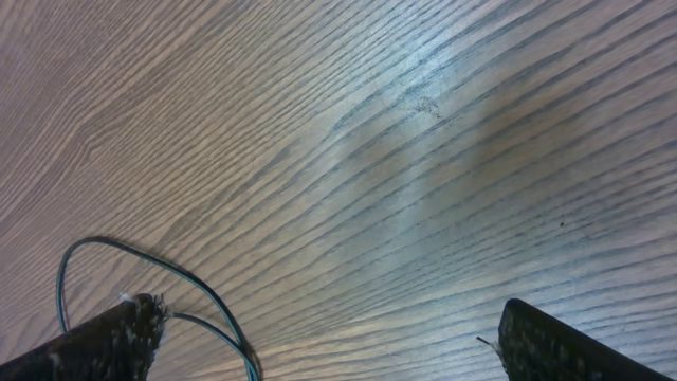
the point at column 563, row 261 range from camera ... 17.5 centimetres
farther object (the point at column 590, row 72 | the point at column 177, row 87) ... the point at column 177, row 87
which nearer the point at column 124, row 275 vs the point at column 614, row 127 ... the point at column 614, row 127
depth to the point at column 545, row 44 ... 15.4 centimetres
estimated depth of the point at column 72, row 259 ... 31.6 centimetres
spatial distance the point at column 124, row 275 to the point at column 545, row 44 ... 34.3 centimetres
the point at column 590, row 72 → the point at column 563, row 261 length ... 9.2 centimetres
